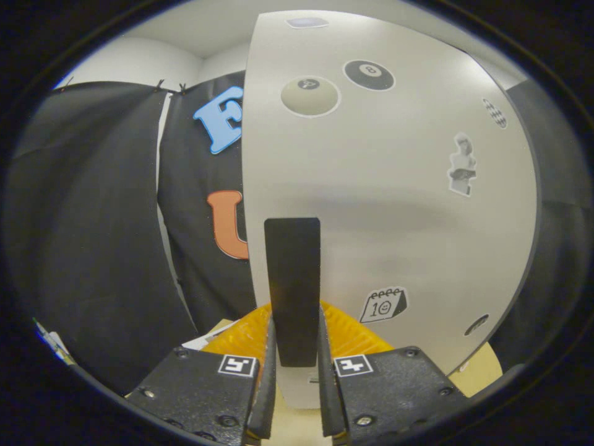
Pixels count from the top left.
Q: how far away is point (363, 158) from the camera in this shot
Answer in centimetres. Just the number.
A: 15.5
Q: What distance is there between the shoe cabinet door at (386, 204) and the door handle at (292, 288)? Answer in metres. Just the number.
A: 0.109
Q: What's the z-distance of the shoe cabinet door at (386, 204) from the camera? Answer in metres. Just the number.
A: 0.157
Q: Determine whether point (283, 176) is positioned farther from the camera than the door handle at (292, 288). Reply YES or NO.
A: YES
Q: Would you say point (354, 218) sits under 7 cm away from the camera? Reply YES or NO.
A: NO
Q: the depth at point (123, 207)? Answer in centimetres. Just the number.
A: 60.7
